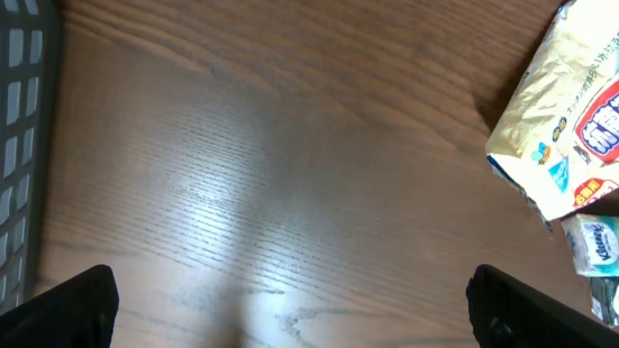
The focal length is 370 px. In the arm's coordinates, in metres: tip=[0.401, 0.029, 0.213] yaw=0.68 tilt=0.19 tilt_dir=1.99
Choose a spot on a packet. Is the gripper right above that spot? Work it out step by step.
Packet: pixel (604, 237)
Spot straight below the gripper: (274, 128)
Gap right in the image: about 0.288 m
Gap up in the image: about -0.090 m
Image right, in the arm's axes = (cos(yaw), sin(yaw)) = (cos(0.68), sin(0.68)) = (0.778, 0.629)
Image up, in the arm's axes = (-sin(yaw), cos(yaw)) = (-0.629, 0.778)
Move = gap right * image right + gap up * image up = 0.288 * (0.778, 0.629) + (-0.090) * (-0.629, 0.778) = (0.281, 0.111) m
New position = tip + move = (0.401, 0.029) + (0.281, 0.111) = (0.682, 0.140) m
Length of the move = sqrt(0.281^2 + 0.111^2) = 0.302 m
Lined up (within 0.02 m)? 0.302 >= 0.02, so no
